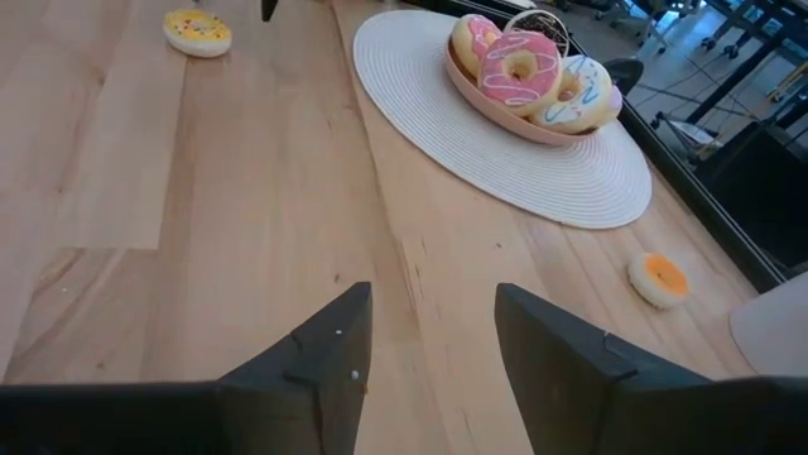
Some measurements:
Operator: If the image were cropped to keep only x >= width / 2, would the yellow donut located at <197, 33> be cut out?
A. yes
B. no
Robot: A.
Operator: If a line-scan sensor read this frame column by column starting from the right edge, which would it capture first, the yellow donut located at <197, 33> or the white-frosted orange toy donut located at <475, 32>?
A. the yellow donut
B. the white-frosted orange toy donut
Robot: B.
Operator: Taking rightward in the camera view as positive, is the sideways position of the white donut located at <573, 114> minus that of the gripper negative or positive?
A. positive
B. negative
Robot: A.
